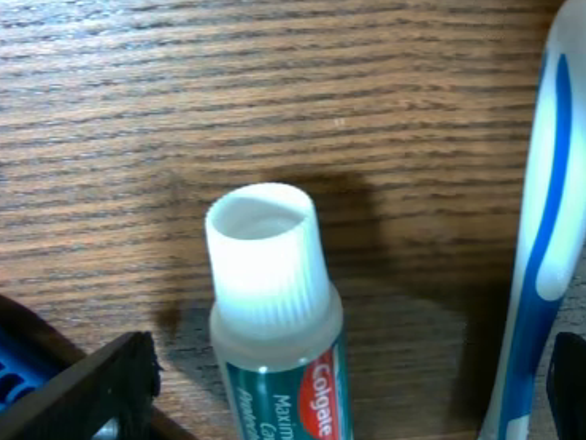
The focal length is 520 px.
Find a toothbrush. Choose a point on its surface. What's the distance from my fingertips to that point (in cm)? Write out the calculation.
Where the fingertips would meet: pixel (350, 358), depth ≈ 9.5 cm
Toothbrush: pixel (570, 132), depth ≈ 7.5 cm
Ahead = object depth - fingertip depth = 7.5 - 9.5 = -2.0 cm
Right of the fingertips ≈ 3.2 cm
Down from the fingertips ≈ -4.0 cm
Total distance = √(ahead² + right² + down²) = √((-2.0)² + 3.2² + (-4.0)²) = 5.5 cm
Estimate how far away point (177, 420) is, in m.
0.115
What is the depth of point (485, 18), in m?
0.078
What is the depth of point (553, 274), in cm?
8.6
